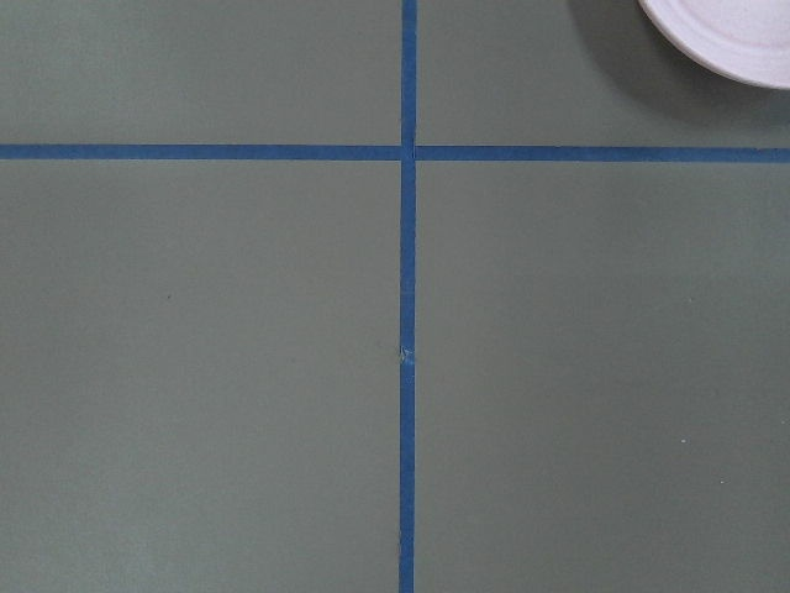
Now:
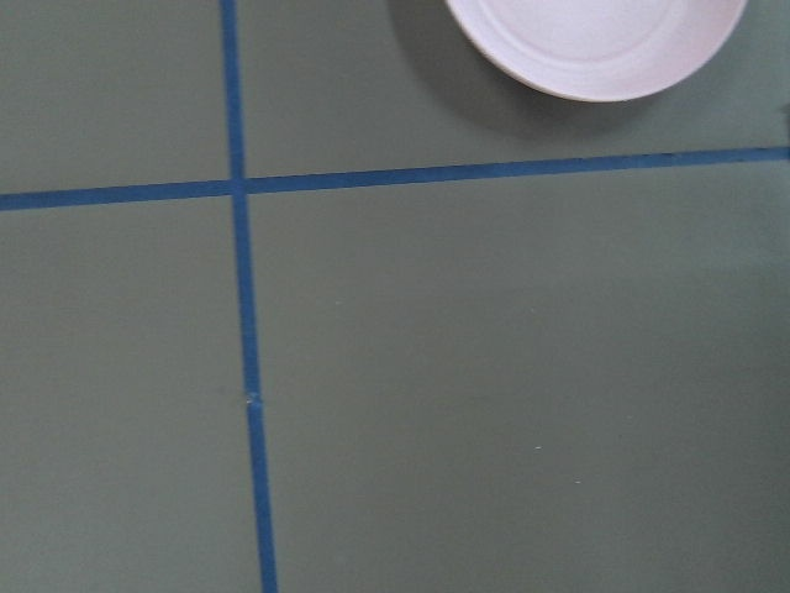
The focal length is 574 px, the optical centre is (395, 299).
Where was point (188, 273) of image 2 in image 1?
[356, 232]
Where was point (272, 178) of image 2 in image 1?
[441, 147]
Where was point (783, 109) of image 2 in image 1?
out of view
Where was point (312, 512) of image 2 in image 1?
[452, 471]
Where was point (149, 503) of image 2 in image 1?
[303, 443]
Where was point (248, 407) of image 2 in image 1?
[402, 363]
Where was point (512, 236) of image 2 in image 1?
[674, 220]
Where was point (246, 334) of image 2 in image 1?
[404, 294]
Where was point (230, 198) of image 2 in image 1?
[399, 163]
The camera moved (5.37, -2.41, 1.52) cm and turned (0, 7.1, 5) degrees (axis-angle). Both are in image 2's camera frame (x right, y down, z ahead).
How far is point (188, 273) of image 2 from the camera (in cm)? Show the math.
In image 1: (356, 232)
Lens distortion: small
Without the rotation = (356, 232) rotated by (0, -7.1, -5) degrees = (278, 238)
Shift in x = 278 - 188 = 90 px
Pixels from centre = 278 - 395 = -117 px
Depth = (focal length * move right - pixels from centre * move ahead) / shift = (574 * 5.37 - (-117) * 1.52) / 90 = (3082.38 - (-177.84)) / 90 = 3260.22 / 90 = 36.2 cm
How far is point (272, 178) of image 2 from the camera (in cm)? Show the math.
In image 1: (441, 147)
Lens distortion: small
Without the rotation = (441, 147) rotated by (0, -7.1, -5) degrees = (356, 147)
Shift in x = 356 - 272 = 84 px
Pixels from centre = 356 - 395 = -39 px
Depth = (focal length * move right - pixels from centre * move ahead) / shift = (574 * 5.37 - (-39) * 1.52) / 84 = (3082.38 - (-59.28)) / 84 = 3141.66 / 84 = 37.4 cm
